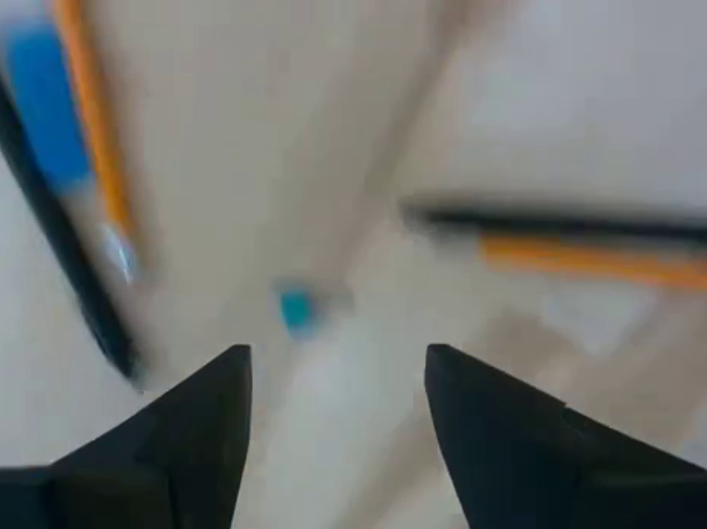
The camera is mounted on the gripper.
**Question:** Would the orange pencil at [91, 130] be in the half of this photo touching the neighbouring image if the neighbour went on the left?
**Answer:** Yes

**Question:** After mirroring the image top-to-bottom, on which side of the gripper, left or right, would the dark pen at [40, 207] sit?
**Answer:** Left

